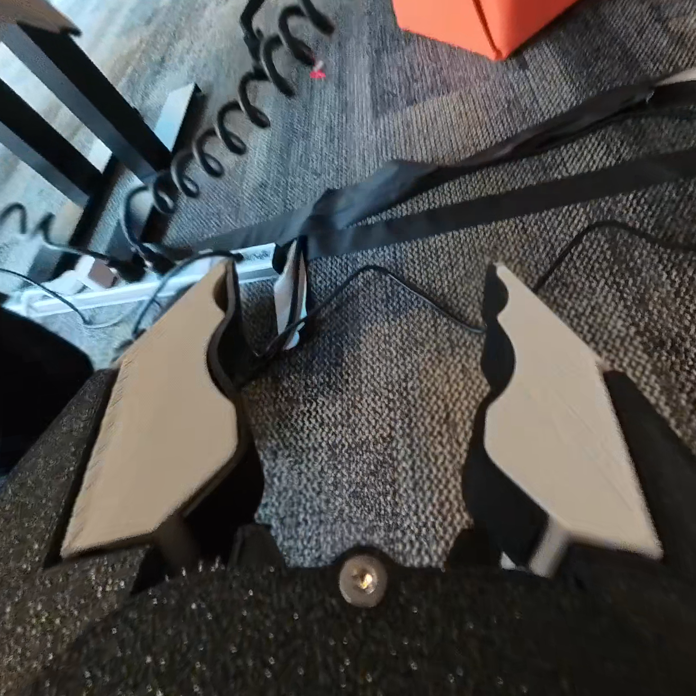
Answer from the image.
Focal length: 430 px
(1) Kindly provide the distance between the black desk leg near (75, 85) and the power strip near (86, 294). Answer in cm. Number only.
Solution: 34
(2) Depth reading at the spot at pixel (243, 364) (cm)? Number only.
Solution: 56
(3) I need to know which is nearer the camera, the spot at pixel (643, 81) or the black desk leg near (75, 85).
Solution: spot at pixel (643, 81)
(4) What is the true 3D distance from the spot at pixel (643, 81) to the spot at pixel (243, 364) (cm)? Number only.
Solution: 64
